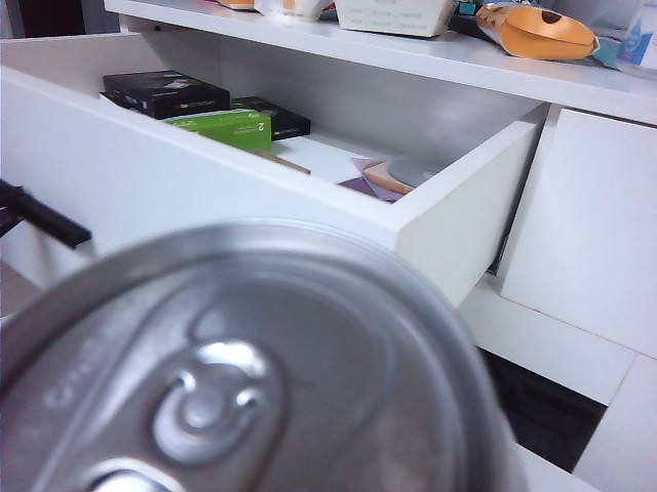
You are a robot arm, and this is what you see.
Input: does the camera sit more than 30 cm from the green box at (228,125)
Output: Yes
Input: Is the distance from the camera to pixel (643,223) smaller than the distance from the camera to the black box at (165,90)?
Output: Yes
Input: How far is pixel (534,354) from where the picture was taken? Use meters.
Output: 0.476 m
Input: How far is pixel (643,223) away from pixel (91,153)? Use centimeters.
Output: 41.4 cm
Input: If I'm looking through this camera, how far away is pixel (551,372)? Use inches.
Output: 18.7 in
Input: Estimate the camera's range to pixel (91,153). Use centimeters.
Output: 30.6 cm
